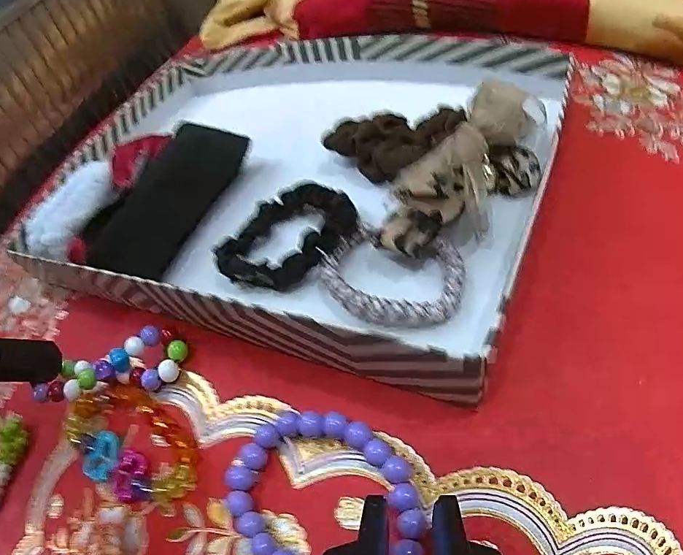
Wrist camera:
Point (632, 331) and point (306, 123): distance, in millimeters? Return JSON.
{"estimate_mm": 235}
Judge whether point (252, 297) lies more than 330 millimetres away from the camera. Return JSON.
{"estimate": false}
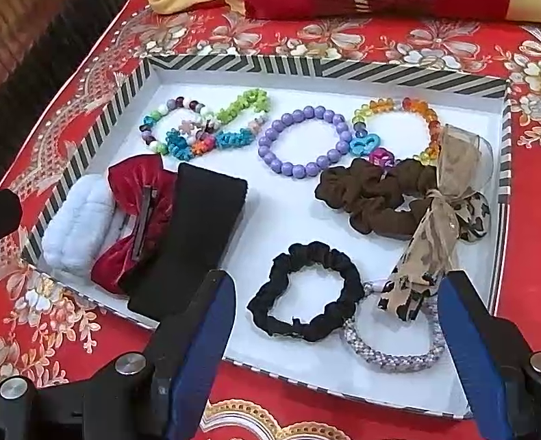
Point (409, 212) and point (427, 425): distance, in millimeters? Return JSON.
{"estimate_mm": 127}
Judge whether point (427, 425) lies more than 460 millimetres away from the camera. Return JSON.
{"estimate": false}
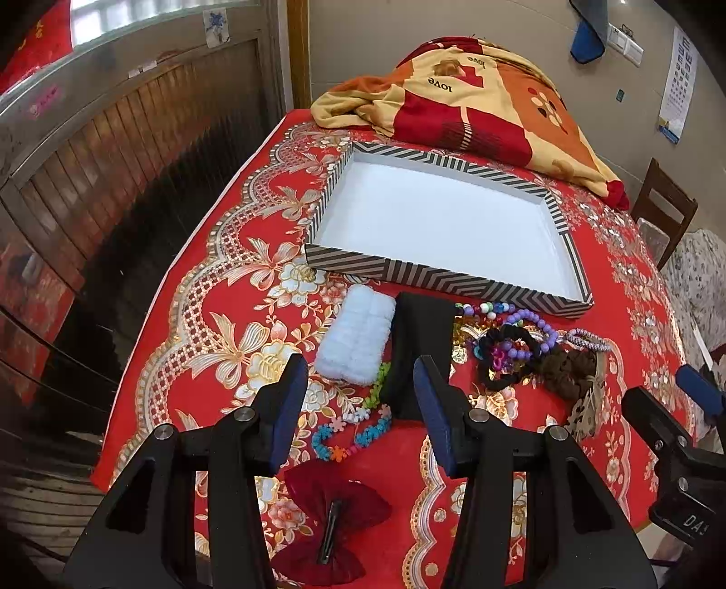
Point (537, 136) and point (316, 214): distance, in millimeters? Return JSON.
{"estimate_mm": 513}
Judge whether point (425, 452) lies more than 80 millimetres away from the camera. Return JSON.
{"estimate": true}
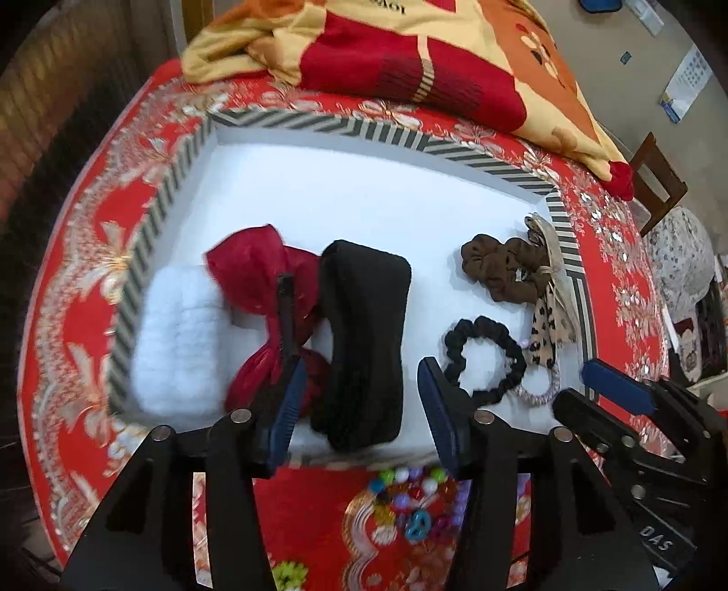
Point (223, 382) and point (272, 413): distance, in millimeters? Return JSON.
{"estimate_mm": 60}
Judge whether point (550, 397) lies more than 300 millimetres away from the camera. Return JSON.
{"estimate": false}
